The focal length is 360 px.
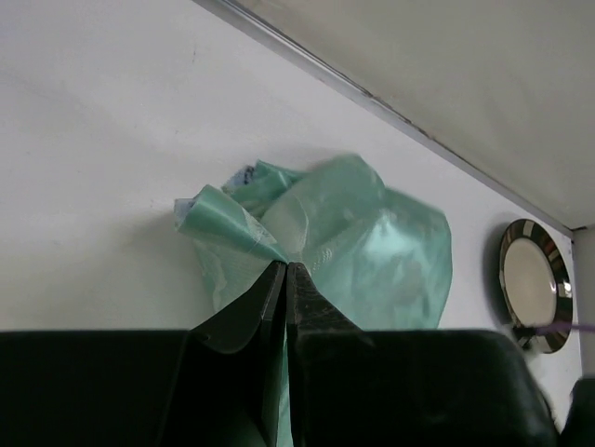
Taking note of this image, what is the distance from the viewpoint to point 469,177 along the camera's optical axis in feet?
2.001

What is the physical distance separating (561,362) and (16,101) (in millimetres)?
844

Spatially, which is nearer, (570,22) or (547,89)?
(570,22)

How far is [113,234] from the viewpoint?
30.8 centimetres

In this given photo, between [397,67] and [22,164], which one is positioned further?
[397,67]

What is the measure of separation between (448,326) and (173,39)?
1.598ft

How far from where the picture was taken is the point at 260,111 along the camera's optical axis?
0.416m

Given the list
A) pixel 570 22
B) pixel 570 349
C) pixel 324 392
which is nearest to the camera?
pixel 324 392

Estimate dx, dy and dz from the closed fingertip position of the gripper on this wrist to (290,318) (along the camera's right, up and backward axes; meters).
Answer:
(0.004, -0.005, 0.063)

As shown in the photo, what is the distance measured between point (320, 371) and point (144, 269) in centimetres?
31.5

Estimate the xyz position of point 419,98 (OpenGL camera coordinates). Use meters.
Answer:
(0.174, 0.189, -0.526)

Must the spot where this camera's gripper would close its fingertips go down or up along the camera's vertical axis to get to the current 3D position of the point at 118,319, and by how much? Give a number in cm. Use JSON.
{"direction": "down", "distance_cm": 5.8}

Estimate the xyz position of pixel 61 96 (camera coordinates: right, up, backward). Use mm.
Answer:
(-206, 114, -311)

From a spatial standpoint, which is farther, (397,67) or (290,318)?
(397,67)

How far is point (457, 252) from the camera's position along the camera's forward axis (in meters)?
0.543

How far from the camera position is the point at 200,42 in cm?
39.5

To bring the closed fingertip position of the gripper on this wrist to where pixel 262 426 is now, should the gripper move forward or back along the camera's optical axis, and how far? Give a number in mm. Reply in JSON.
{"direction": "back", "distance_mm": 75}

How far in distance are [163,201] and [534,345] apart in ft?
1.965

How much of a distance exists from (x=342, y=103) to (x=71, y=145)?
327mm

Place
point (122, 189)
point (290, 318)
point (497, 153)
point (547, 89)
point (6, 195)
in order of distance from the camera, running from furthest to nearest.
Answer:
point (497, 153), point (547, 89), point (122, 189), point (6, 195), point (290, 318)

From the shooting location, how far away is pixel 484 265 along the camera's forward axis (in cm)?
57.2

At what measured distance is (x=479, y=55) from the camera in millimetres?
443

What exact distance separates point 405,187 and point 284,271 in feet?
1.389

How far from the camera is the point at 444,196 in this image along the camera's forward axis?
561 mm

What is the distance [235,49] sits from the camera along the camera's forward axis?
417mm

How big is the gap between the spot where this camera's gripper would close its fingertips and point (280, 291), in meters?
0.041

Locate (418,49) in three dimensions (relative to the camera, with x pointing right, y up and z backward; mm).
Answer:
(148, 223, -451)
